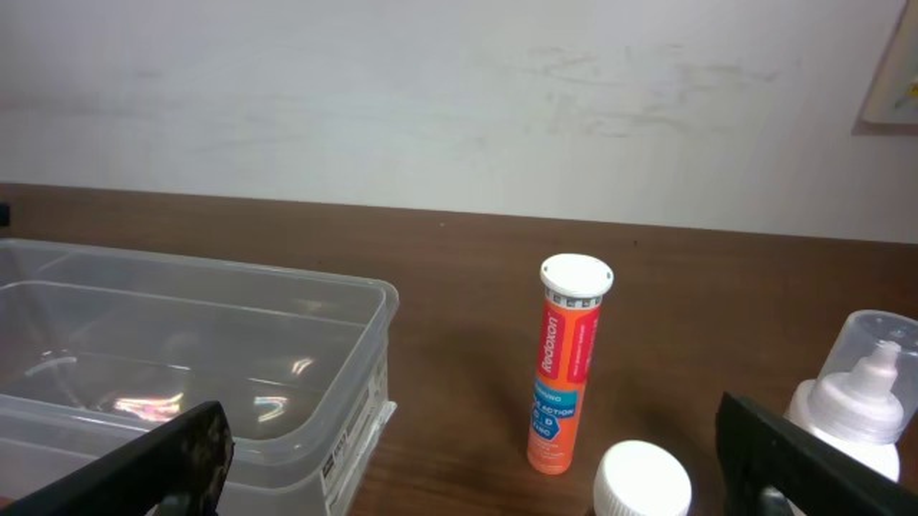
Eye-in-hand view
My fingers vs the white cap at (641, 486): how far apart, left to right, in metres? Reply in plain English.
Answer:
The left/right displacement of the white cap at (641, 486) relative to the tool tip is 0.060 metres to the right.
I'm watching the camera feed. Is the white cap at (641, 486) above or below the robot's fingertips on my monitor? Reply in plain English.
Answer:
In the image, the white cap at (641, 486) is below the robot's fingertips.
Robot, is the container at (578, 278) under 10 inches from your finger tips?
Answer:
Yes.
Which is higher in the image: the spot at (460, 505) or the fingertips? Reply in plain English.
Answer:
In the image, the fingertips appear higher than the spot at (460, 505).
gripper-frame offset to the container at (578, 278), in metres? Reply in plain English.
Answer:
The hand-frame displacement from the fingertips to the container at (578, 278) is 0.057 metres to the right, 0.029 metres down and 0.123 metres forward.
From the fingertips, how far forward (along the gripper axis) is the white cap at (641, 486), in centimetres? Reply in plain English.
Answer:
The approach-axis offset between the TCP and the white cap at (641, 486) is 3.3 centimetres.
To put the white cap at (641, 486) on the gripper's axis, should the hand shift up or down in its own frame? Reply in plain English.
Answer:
In gripper coordinates, the vertical direction toward the white cap at (641, 486) is down.
